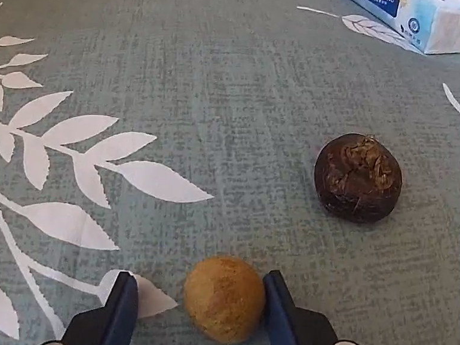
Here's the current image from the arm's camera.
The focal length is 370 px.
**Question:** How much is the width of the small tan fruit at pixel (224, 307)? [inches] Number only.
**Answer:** 1.0

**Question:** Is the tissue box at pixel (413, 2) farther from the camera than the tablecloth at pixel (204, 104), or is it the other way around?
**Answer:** tissue box

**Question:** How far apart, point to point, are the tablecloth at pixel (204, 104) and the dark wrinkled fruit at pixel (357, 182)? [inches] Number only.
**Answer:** 3.5

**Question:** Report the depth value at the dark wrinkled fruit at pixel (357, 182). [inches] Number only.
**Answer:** 5.4

